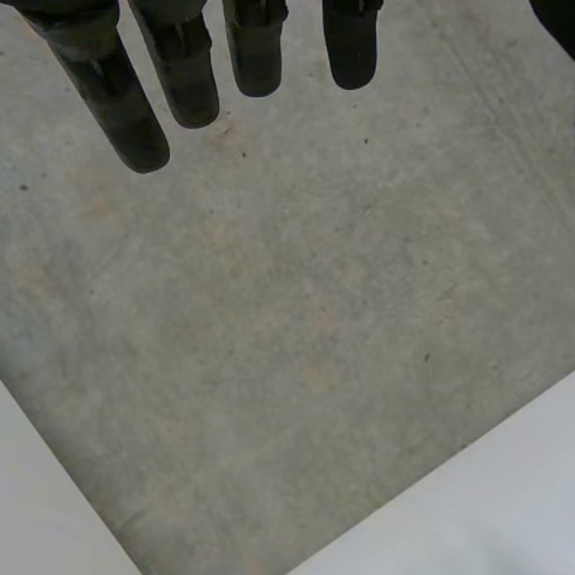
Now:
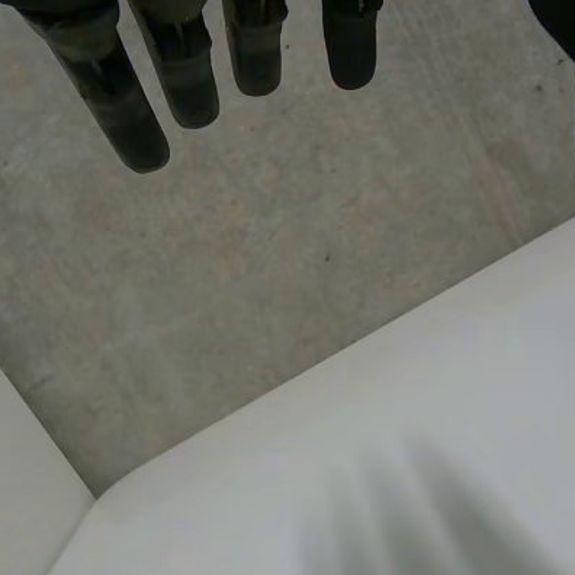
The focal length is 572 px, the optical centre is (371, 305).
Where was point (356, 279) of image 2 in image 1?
[460, 377]
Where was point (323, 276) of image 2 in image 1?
[424, 377]
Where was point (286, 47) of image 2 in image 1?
[365, 141]
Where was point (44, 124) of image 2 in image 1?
[127, 248]
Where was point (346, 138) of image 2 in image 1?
[435, 227]
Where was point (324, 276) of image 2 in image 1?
[425, 377]
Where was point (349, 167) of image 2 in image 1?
[441, 258]
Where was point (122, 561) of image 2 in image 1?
out of view
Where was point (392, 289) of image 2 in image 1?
[501, 384]
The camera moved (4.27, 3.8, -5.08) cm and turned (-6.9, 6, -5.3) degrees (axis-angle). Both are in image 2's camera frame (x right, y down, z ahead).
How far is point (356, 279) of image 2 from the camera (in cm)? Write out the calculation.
Match in image 1: (460, 377)
Lens distortion: small
Corrected for the turn = (460, 377) rotated by (6.9, -6, 5.3) degrees = (395, 312)
Parallax in x = 395 - 356 = 39 px
Pixels from centre = 395 - 371 = 24 px
Depth = (focal length * move right - pixels from centre * move ahead) / parallax = (572 * 4.27 - 24 * (-5.08)) / 39 = (2442.44 - (-121.92)) / 39 = 2564.36 / 39 = 65.8 cm
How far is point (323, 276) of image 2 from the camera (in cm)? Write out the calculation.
Match in image 1: (424, 377)
Lens distortion: small
Corrected for the turn = (424, 377) rotated by (6.9, -6, 5.3) degrees = (360, 309)
Parallax in x = 360 - 323 = 37 px
Pixels from centre = 360 - 371 = -11 px
Depth = (focal length * move right - pixels from centre * move ahead) / parallax = (572 * 4.27 - (-11) * (-5.08)) / 37 = (2442.44 - 55.88) / 37 = 2386.56 / 37 = 64.5 cm
